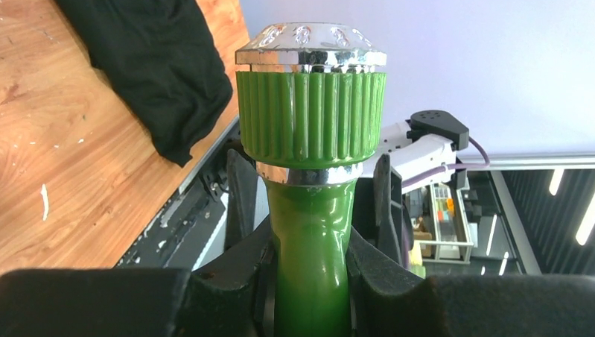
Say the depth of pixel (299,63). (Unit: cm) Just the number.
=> 6.9
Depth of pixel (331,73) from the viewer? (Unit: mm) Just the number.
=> 70
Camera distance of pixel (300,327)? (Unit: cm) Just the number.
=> 8.1
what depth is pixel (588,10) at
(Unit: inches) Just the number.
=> 23.8
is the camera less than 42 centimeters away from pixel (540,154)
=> no
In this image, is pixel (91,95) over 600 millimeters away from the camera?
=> no
